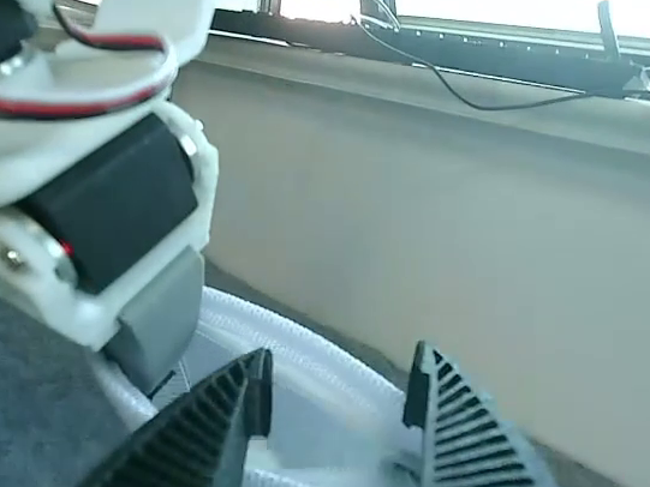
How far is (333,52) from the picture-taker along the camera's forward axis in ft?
1.533

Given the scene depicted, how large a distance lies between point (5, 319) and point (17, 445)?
0.160m

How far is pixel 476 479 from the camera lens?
8.4 centimetres

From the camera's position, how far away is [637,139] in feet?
1.135

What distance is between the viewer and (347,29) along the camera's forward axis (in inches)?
17.71

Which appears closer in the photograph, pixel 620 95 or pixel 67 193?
pixel 67 193

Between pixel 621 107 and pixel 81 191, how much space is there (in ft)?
1.147

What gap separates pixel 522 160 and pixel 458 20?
442mm

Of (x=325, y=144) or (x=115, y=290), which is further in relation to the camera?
(x=325, y=144)

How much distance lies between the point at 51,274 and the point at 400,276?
43.0 centimetres

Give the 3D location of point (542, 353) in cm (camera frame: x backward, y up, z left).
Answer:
(-43.3, -8.8, -17.3)

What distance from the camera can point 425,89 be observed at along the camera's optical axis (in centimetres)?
42.0

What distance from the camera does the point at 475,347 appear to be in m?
0.469

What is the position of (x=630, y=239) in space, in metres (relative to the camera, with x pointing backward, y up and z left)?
(-0.380, 0.003, -0.212)

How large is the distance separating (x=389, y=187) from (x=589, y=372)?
8.72 inches

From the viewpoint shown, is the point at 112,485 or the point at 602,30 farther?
the point at 602,30

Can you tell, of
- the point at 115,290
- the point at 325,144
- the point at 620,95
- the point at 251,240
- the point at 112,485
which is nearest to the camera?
the point at 112,485

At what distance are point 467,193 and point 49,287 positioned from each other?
1.299 ft

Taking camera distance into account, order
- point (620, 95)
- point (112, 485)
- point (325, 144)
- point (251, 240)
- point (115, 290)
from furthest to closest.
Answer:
point (251, 240) > point (325, 144) > point (620, 95) > point (115, 290) > point (112, 485)

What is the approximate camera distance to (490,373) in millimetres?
463

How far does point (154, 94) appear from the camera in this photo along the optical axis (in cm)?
10.0

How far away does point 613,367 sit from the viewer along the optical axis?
402 mm

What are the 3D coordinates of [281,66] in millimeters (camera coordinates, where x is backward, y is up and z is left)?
(-513, 166, 41)
